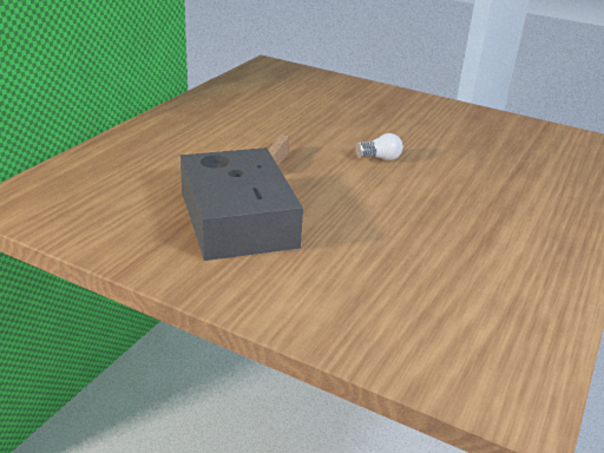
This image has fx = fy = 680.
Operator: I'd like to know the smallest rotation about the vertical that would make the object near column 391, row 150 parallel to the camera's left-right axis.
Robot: Approx. 20°
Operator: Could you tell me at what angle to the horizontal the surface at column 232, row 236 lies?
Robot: Approx. 90°
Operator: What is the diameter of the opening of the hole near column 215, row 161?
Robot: Approx. 40 mm
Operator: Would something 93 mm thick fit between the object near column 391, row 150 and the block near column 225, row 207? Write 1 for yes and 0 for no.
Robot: 1
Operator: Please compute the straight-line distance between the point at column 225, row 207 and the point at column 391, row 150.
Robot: Approx. 351 mm
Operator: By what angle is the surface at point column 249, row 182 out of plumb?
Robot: Approx. 90°
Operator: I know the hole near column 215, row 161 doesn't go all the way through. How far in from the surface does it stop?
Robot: Approx. 12 mm
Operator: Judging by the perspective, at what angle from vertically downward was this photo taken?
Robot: Approx. 58°
